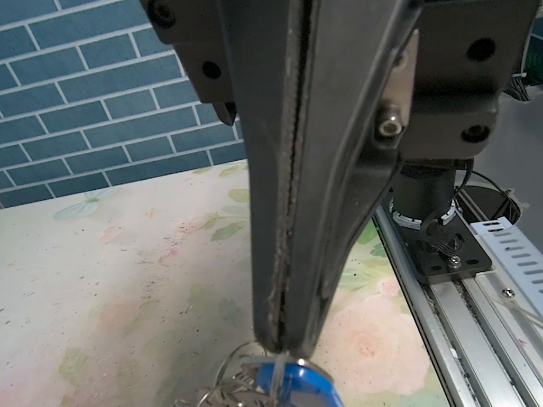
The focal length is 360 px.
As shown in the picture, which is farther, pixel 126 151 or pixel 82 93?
pixel 126 151

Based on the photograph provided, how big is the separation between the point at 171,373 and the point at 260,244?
0.974 ft

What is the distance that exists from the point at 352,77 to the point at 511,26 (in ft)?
0.17

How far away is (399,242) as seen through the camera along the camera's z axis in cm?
39.4

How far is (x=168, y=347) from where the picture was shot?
1.124ft

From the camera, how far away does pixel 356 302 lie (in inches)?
13.53

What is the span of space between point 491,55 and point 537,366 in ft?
0.87

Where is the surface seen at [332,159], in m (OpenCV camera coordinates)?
(0.012, -0.008, 0.071)

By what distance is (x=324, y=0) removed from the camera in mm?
77

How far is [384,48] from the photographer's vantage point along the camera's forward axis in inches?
2.82

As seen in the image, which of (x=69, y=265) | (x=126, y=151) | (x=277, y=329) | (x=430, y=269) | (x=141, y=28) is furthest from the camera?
(x=126, y=151)

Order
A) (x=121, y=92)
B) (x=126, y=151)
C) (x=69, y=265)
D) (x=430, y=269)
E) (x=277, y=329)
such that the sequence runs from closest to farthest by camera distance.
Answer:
(x=277, y=329)
(x=430, y=269)
(x=69, y=265)
(x=121, y=92)
(x=126, y=151)

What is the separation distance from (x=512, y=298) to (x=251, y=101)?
336 mm

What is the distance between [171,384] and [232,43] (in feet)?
1.00

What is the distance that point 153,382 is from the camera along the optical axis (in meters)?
0.32

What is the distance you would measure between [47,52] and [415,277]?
0.65m

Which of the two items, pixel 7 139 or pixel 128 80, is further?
pixel 7 139

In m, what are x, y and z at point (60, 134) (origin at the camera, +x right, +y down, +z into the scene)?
(-0.394, -0.116, 0.689)

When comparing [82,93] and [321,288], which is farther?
[82,93]

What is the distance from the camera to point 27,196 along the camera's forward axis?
75.2 cm

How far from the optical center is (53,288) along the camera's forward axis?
0.46 metres

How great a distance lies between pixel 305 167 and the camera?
0.07 metres

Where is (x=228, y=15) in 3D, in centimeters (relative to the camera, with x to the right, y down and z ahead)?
(-1.0, -3.8, 8.4)
